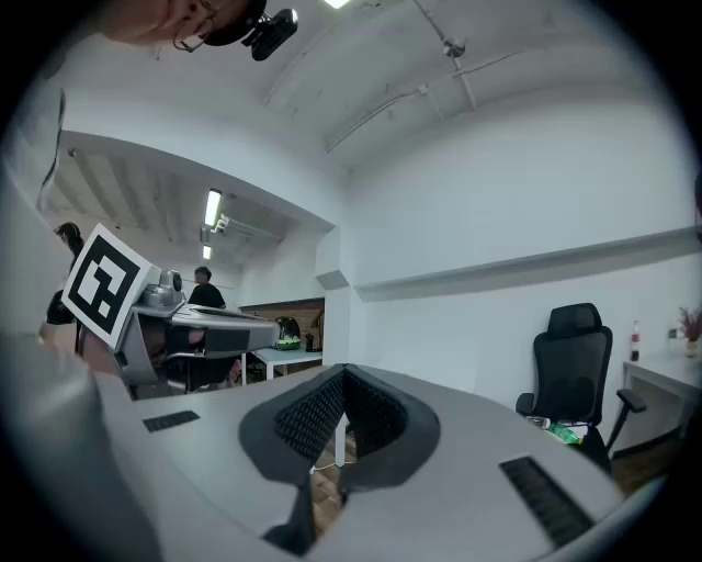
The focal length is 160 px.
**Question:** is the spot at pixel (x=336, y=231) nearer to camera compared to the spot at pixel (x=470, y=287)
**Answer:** no

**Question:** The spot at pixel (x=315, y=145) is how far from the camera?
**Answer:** 6 feet

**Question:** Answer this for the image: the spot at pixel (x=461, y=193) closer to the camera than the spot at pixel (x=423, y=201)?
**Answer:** yes

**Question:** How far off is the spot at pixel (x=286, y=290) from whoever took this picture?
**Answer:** 9 feet

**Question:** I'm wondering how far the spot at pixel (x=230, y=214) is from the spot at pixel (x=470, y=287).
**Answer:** 14 feet

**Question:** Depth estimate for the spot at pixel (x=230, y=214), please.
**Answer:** 10 feet

